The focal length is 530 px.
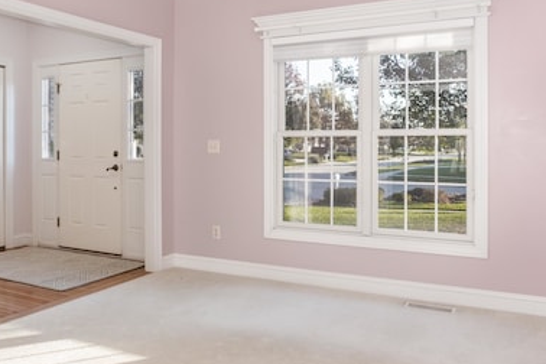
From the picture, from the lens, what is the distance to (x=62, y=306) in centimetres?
401

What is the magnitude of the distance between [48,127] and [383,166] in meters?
4.10

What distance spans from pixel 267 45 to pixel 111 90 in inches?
77.7

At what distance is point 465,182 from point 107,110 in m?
3.74

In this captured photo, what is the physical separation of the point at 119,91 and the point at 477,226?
3786 mm

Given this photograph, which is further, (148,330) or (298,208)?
(298,208)

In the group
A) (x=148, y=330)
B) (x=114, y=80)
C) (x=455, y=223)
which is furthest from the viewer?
(x=114, y=80)

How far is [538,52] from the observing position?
3.89m

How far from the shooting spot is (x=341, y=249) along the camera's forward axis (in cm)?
467

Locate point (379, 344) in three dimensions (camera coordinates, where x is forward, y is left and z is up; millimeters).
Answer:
(3386, -644, -992)

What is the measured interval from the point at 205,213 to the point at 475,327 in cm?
260

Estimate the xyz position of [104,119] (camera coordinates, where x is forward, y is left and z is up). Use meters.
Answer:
(5.79, 1.88, 0.70)

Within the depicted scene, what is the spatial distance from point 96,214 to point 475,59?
419cm

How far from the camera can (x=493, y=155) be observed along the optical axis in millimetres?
4093

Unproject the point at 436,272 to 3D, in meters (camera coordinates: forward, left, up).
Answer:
(4.33, -1.28, -0.70)

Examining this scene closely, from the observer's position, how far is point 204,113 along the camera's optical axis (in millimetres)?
5150

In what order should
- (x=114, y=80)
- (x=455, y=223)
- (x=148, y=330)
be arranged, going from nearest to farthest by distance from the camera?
1. (x=148, y=330)
2. (x=455, y=223)
3. (x=114, y=80)

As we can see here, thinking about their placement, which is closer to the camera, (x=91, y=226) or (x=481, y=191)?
(x=481, y=191)

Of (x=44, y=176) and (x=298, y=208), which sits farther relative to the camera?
(x=44, y=176)

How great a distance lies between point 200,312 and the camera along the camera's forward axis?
12.9 feet

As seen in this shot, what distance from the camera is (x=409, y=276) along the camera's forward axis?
4423 mm

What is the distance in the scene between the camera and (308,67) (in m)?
4.81

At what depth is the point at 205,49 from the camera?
5.09 m
